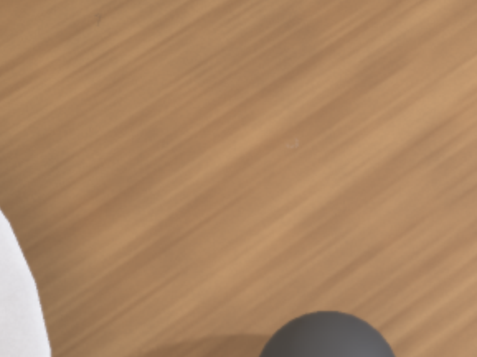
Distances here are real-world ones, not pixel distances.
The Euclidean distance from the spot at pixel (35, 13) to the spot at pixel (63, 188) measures 6 centimetres.
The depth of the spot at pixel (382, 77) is 21 centimetres.
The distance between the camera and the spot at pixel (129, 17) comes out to 23 centimetres.
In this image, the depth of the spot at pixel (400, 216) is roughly 20 centimetres.
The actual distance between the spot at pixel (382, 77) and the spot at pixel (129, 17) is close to 9 centimetres.
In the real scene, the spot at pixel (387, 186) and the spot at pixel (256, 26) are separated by 7 centimetres, point to point.
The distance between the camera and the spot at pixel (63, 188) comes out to 21 centimetres.
